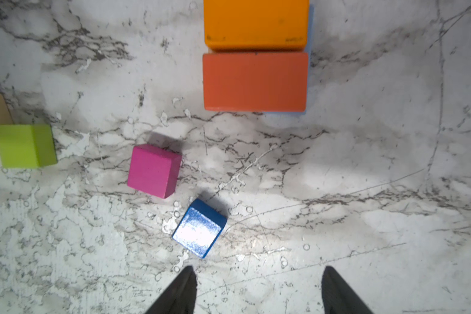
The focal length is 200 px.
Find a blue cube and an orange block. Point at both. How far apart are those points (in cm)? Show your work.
Blue cube: at (200, 227), depth ≈ 15.1 cm
Orange block: at (251, 82), depth ≈ 11.5 cm
Offset across the image ≈ 9.5 cm
Depth offset = 15.1 − 11.5 = 3.6 cm
Straight-line distance = √(offset across the image² + depth offset²) = √(9.5² + 3.6²) = 10.2 cm
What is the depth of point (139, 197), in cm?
16.7
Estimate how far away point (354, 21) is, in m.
0.13
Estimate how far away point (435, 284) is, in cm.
16.0
